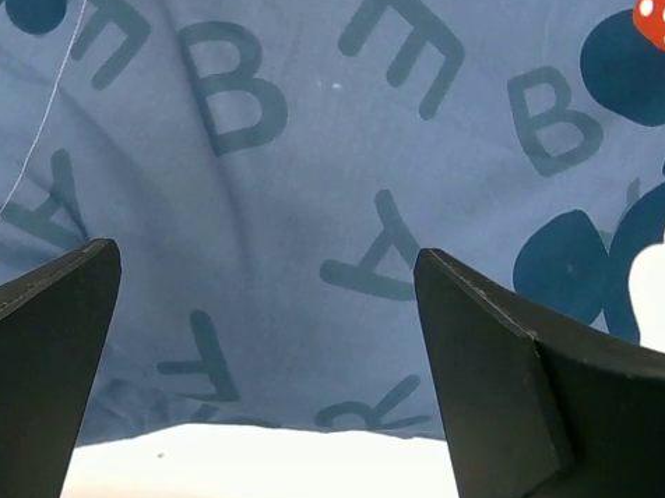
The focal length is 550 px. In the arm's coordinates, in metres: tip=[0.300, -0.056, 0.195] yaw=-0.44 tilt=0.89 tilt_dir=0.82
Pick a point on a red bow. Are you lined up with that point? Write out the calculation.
Red bow: at (664, 10)
Going straight down, the gripper lands at: (169, 208)
Error right in the image ≈ 0.270 m
Error up in the image ≈ 0.115 m
Image right, in the arm's axes = (cos(yaw), sin(yaw)) = (cos(-0.44), sin(-0.44)) = (0.905, -0.426)
Image up, in the arm's axes = (-sin(yaw), cos(yaw)) = (0.426, 0.905)
Move = error right × image right + error up × image up = 0.270 × (0.905, -0.426) + 0.115 × (0.426, 0.905) = (0.293, -0.011) m
Goal = tip + move = (0.300, -0.056) + (0.293, -0.011) = (0.593, -0.067) m
Length of the move = √(0.293² + (-0.011)²) = 0.293 m
Lined up (within 0.02 m)? 0.293 ≥ 0.02, so no
